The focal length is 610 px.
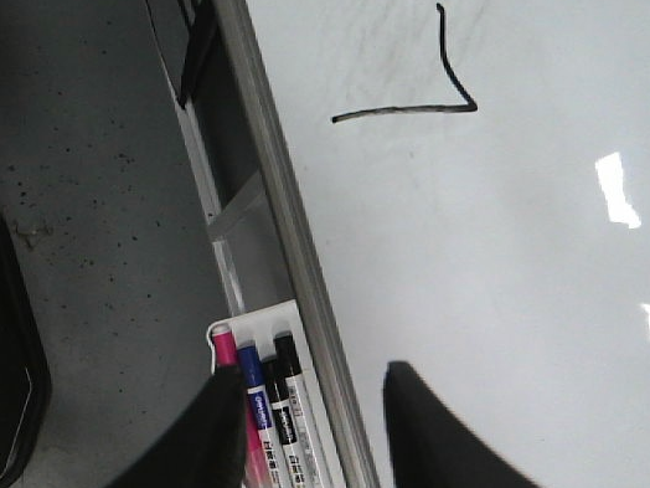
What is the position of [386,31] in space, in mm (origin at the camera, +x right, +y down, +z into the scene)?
(30, -105, 302)

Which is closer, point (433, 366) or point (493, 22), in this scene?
point (493, 22)

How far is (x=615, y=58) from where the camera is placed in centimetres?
25.1

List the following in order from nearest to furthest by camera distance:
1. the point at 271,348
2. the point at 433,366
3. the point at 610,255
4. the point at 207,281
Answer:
the point at 610,255, the point at 433,366, the point at 271,348, the point at 207,281

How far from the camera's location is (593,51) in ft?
0.837

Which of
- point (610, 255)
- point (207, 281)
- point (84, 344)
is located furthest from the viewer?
point (207, 281)

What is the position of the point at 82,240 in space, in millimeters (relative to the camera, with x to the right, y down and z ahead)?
(-424, -7, 1065)

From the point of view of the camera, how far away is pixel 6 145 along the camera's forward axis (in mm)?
1052

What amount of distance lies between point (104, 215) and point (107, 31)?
1.149 ft

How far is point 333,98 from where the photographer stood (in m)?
0.320

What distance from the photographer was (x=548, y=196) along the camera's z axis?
0.270m

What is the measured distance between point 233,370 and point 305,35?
0.819 feet

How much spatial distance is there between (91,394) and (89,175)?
381mm

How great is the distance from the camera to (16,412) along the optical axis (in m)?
0.898

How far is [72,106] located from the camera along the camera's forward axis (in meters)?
1.099

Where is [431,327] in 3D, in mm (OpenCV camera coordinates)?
(53, 42, 305)

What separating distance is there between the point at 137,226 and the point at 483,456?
1.083 meters

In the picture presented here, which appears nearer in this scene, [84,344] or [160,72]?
[84,344]

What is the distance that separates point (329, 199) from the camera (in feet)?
1.075

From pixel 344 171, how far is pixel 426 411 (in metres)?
0.238

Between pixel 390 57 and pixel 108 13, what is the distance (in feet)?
3.315

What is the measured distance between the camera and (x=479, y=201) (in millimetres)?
286

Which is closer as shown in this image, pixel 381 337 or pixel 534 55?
pixel 534 55
